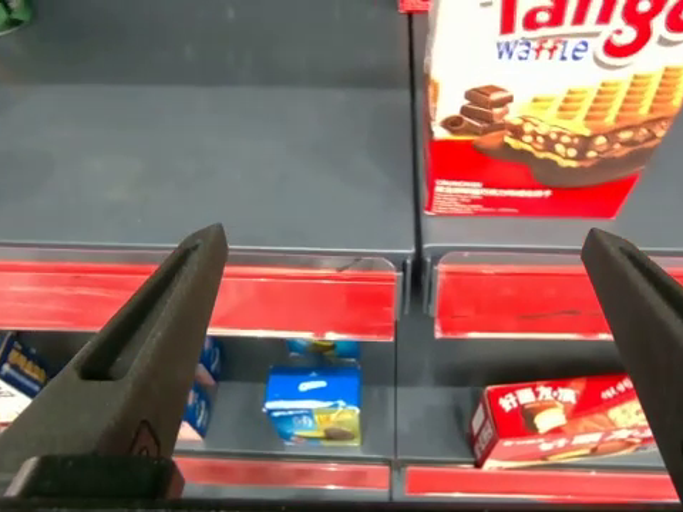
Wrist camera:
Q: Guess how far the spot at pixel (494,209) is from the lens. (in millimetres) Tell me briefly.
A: 220mm.
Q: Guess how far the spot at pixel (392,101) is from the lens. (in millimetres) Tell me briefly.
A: 288mm.
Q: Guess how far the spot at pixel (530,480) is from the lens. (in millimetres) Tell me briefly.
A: 516mm.
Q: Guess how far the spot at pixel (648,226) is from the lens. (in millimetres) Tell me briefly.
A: 211mm.
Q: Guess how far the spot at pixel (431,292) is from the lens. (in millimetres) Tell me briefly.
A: 216mm.
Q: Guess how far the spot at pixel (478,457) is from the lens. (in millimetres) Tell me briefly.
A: 511mm.
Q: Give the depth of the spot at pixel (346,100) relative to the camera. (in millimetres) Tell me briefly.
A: 291mm or so.
